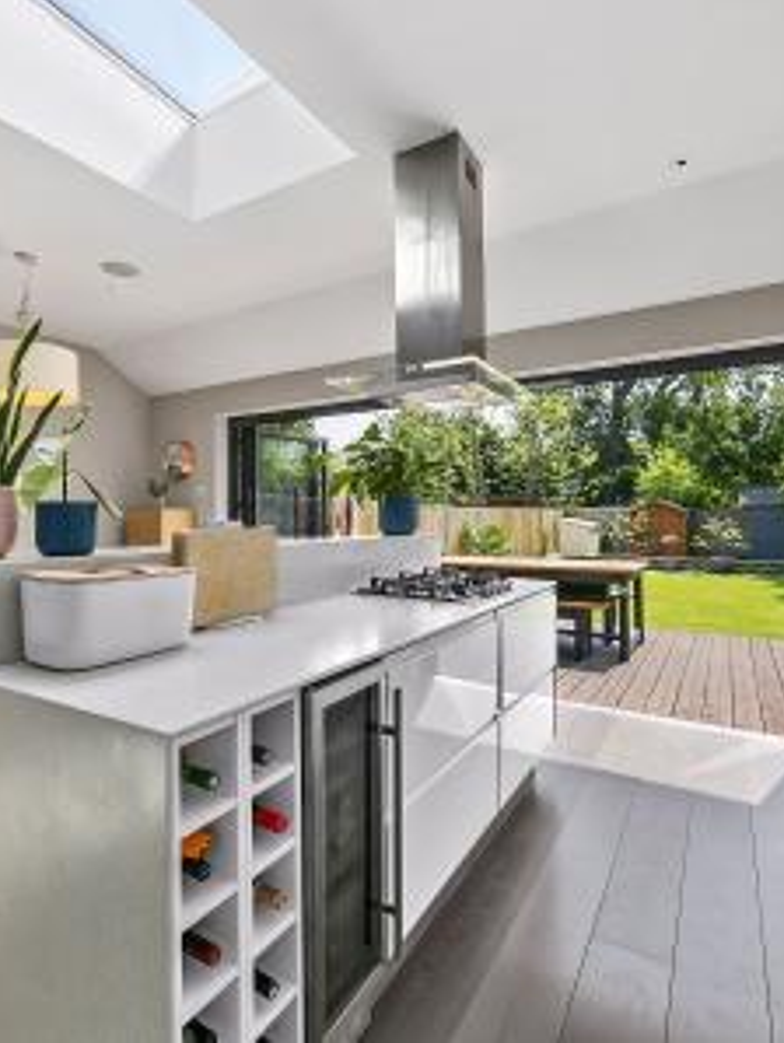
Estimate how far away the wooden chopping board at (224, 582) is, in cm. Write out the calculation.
Edges: (171, 557), (278, 557)
Physical size ~ 29.5 cm
Size in the image = 278 - 171 = 107 px
Focal length ~ 620 px
Depth = focal length * physical size / size in the image = 620 * 29.5 / 107 = 170.9 cm
